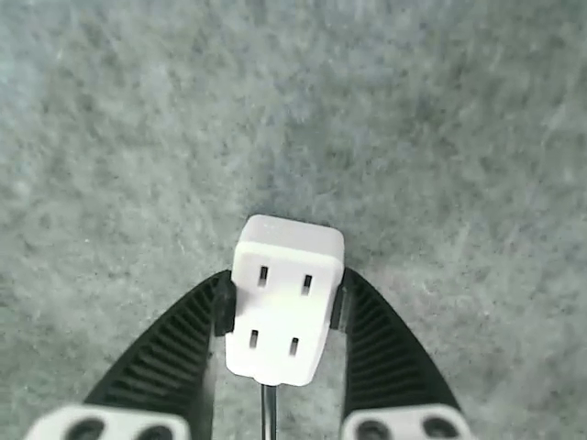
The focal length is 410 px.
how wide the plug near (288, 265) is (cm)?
2.7
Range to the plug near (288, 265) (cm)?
10.9
